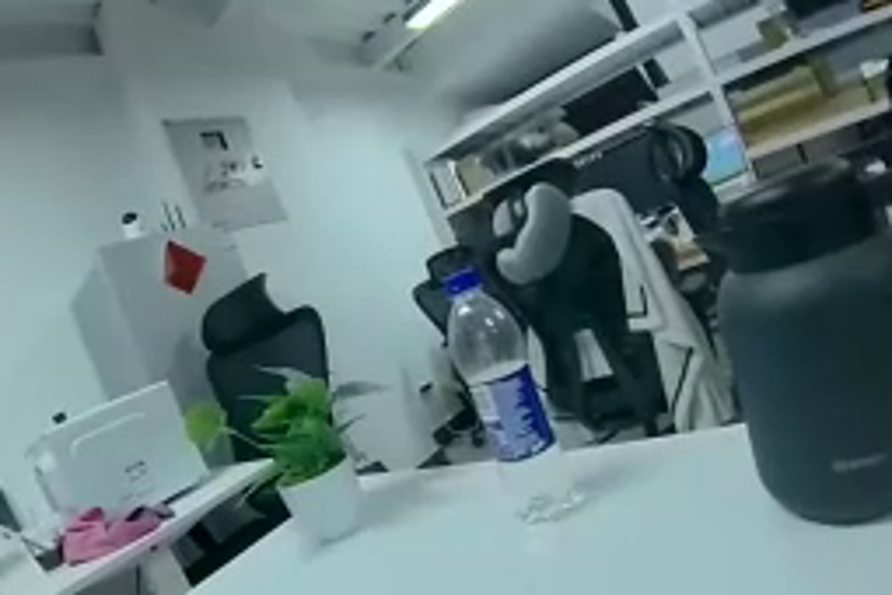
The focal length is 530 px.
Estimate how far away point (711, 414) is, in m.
1.417
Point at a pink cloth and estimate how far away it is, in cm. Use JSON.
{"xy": [89, 533], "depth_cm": 95.7}
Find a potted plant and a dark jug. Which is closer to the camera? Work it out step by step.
Potted plant: pixel (299, 428), depth: about 60.9 cm
Dark jug: pixel (820, 306), depth: about 25.7 cm
Comparison: 25.7 < 60.9
Closer: dark jug
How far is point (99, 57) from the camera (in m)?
2.283
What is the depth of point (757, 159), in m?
2.209
